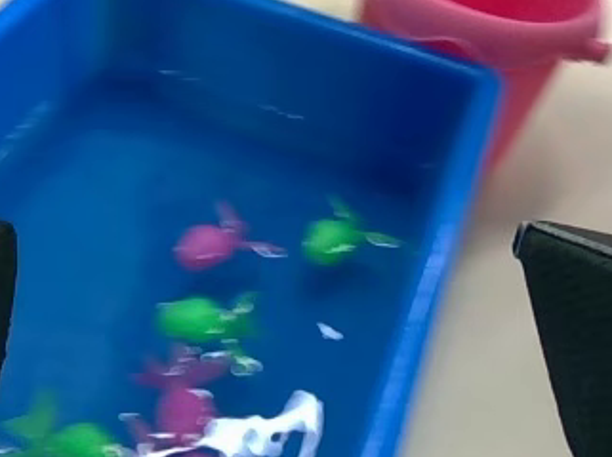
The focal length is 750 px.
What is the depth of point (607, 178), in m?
0.412
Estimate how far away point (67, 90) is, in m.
0.347
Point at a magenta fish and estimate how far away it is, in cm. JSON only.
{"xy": [208, 244], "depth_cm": 30.4}
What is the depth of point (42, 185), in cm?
32.5
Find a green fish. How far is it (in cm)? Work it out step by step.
Pixel: (81, 448)
Endpoints: (12, 435), (107, 435)
Span in pixels = 107 − 12 = 95 px
Actual span ≈ 3.0 cm
Distance from the camera = focal length × actual span ÷ span in pixels = 750 × 3.0 ÷ 95 = 23.7 cm
